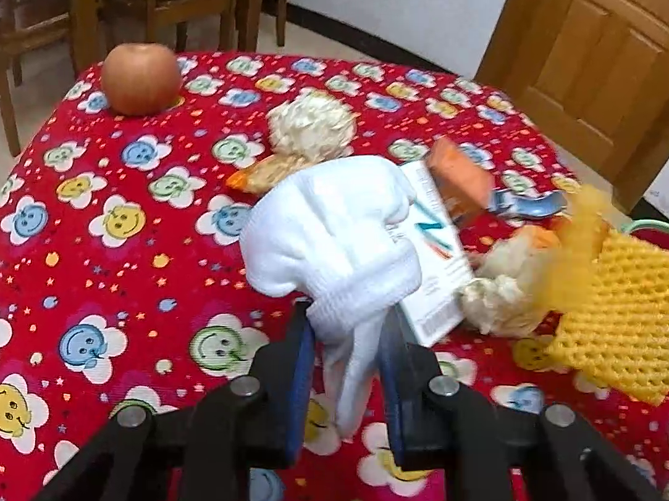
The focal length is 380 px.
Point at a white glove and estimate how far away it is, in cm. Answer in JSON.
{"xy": [315, 236], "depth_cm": 10.7}
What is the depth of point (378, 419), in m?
0.16
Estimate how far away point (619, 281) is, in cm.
15.8
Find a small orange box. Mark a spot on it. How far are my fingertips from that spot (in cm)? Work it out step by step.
Where the fingertips would meet: at (349, 315), depth ≈ 13.1 cm
Small orange box: at (466, 186), depth ≈ 22.8 cm
Ahead = object depth − fingertip depth = 22.8 − 13.1 = 9.7 cm
Right of the fingertips ≈ 7.2 cm
Down from the fingertips ≈ -5.4 cm
Straight-line distance = √(ahead² + right² + down²) = √(9.7² + 7.2² + (-5.4)²) = 13.2 cm
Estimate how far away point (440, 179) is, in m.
0.23
